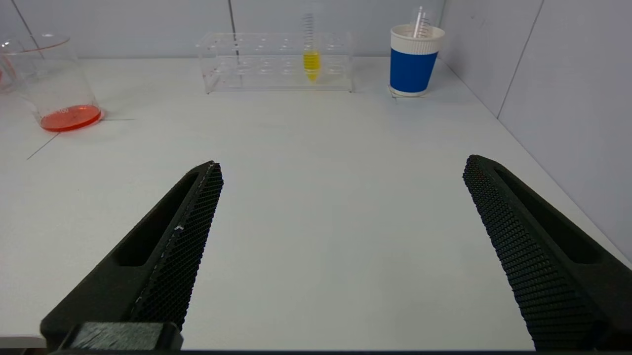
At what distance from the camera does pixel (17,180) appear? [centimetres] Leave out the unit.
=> 34.1
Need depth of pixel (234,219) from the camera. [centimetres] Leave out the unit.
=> 29.7
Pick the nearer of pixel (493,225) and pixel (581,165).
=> pixel (493,225)
